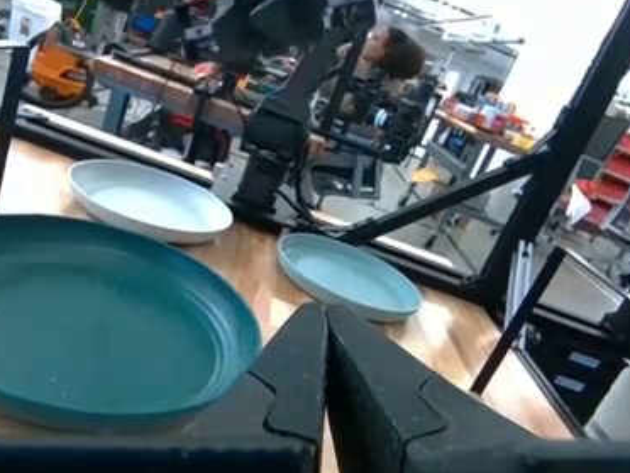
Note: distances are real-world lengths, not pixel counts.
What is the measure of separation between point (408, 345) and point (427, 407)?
0.552 meters

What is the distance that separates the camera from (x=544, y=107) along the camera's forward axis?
15.365ft

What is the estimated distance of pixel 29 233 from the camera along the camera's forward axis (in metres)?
0.360

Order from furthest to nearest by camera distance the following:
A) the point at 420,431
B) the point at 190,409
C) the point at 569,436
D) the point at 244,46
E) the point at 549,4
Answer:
the point at 549,4 > the point at 569,436 > the point at 244,46 > the point at 190,409 > the point at 420,431

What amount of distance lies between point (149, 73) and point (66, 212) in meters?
1.343

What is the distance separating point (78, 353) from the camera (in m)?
0.302

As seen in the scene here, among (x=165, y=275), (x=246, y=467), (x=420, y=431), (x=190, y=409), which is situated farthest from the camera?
(x=165, y=275)

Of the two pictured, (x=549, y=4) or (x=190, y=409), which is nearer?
(x=190, y=409)

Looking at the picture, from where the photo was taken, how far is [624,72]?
739mm

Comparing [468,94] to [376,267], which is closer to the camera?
[376,267]

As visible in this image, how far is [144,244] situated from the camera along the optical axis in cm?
39.8

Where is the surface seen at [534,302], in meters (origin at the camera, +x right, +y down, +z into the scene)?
(0.176, 0.053, 0.453)

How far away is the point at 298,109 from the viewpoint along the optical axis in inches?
28.34

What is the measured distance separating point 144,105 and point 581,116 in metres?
1.615

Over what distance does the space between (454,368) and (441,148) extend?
3946 millimetres

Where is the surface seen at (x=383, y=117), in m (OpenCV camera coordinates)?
(0.230, -0.404, 1.885)

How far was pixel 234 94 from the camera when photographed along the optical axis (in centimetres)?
188.0

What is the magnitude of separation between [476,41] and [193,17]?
14.713 feet

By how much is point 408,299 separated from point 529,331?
23.9 centimetres

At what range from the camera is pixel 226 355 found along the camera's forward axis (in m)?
0.342

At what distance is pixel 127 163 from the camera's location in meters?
0.716

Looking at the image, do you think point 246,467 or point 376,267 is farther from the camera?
point 376,267

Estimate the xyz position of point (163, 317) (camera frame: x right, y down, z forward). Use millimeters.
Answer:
(-103, 55, 366)
